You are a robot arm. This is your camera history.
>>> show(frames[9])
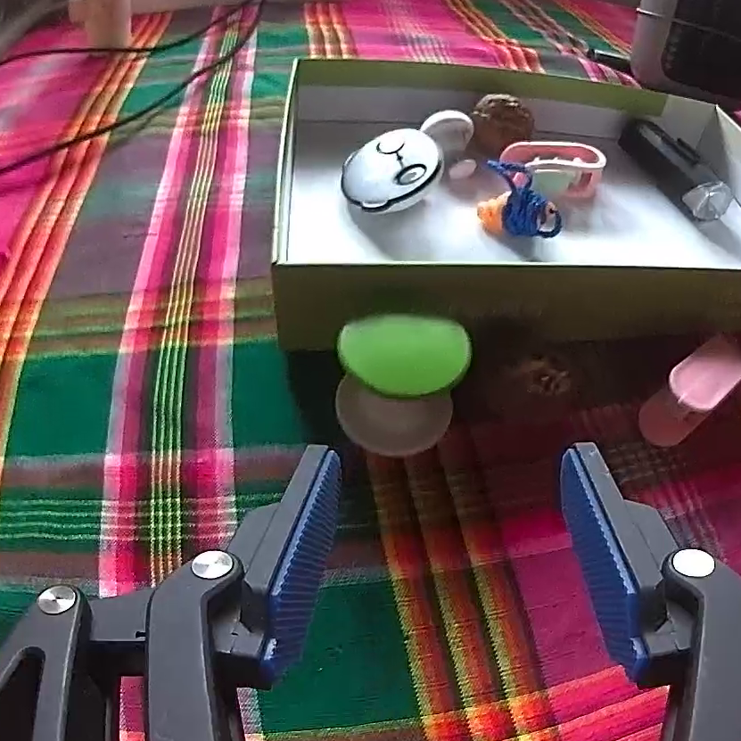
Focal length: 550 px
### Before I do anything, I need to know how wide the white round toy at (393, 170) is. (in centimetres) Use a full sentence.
The white round toy at (393, 170) has a width of 4.2 centimeters.

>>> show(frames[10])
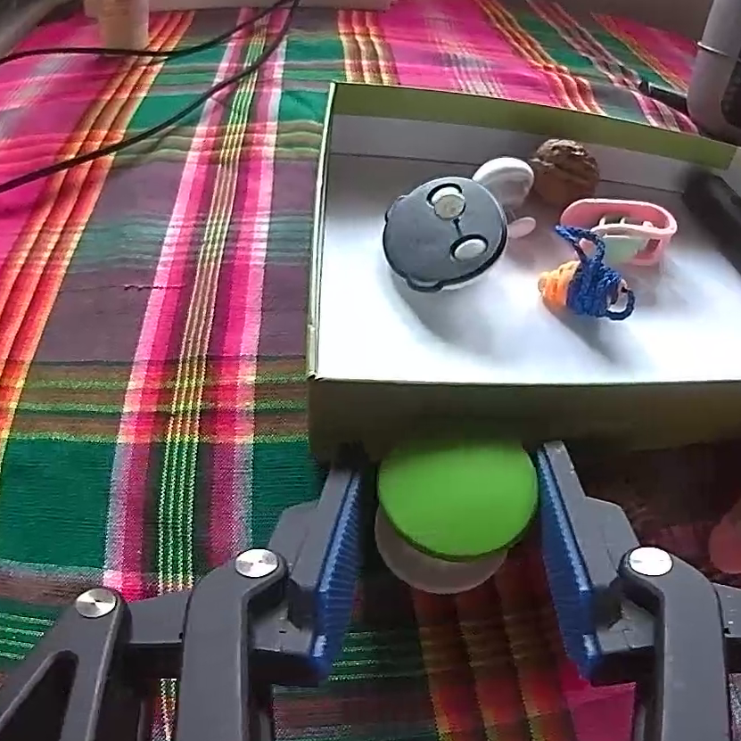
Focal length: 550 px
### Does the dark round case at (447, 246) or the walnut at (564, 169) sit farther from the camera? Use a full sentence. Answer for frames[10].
In terms of distance to the camera, between the dark round case at (447, 246) and the walnut at (564, 169) the larger belongs to the walnut.

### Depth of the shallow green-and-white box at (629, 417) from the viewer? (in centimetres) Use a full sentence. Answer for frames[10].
Measured from the camera, the shallow green-and-white box at (629, 417) is 13.5 centimeters away.

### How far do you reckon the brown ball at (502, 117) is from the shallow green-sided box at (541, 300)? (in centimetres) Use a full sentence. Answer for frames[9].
Measured in 3D, the distance from the brown ball at (502, 117) to the shallow green-sided box at (541, 300) is 11.5 centimeters.

